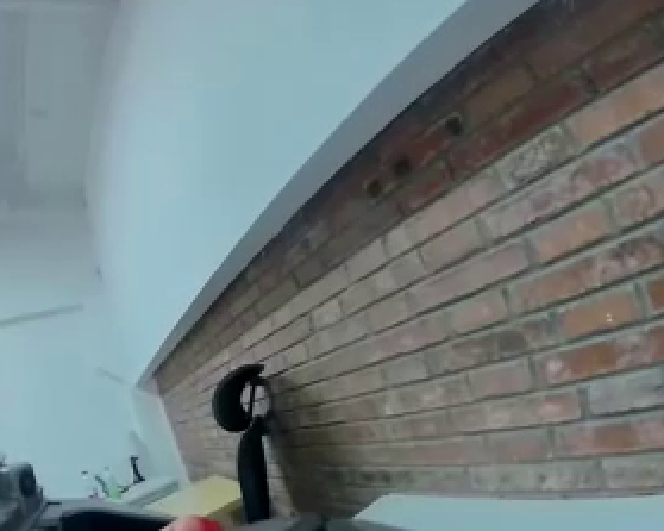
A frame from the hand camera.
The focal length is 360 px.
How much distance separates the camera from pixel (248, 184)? 75.0 centimetres
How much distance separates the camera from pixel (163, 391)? 207.4 centimetres
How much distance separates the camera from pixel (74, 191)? 249.8 centimetres
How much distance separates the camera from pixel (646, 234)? 35.5 centimetres
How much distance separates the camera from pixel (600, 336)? 39.5 centimetres
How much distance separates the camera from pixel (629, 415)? 35.7 centimetres
